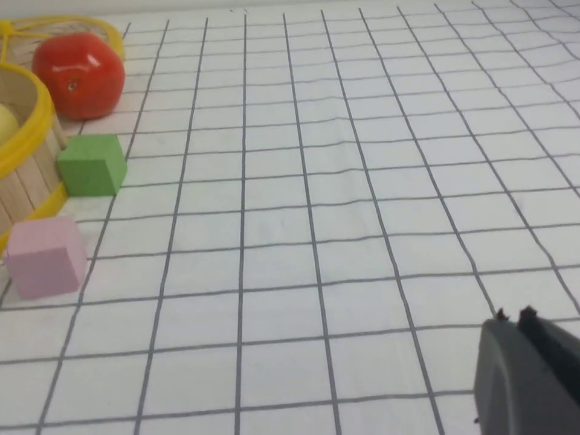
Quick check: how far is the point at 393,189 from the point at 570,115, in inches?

roughly 7.4 inches

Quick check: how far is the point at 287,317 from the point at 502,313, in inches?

roughly 4.7 inches

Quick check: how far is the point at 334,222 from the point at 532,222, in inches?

roughly 5.2 inches

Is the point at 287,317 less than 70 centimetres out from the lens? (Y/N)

Y

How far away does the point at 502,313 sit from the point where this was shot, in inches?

roughly 12.0 inches

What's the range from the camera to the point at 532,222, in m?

roughly 0.367 metres

